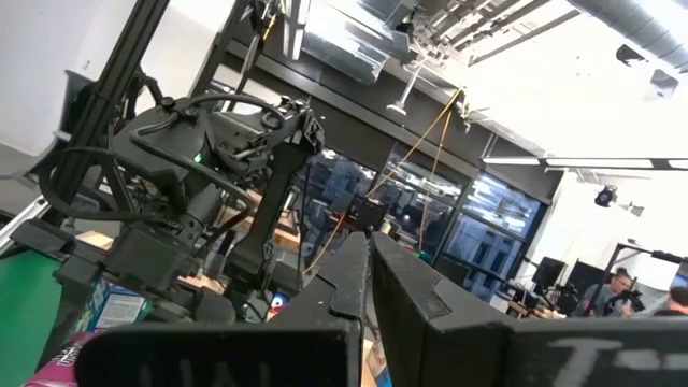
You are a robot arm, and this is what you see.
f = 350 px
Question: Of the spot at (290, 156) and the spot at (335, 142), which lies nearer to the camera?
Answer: The spot at (290, 156).

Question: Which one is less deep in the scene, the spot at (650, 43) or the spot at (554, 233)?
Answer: The spot at (650, 43).

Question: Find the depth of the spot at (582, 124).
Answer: ~12.6 feet.

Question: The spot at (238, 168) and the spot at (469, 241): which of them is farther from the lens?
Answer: The spot at (469, 241).

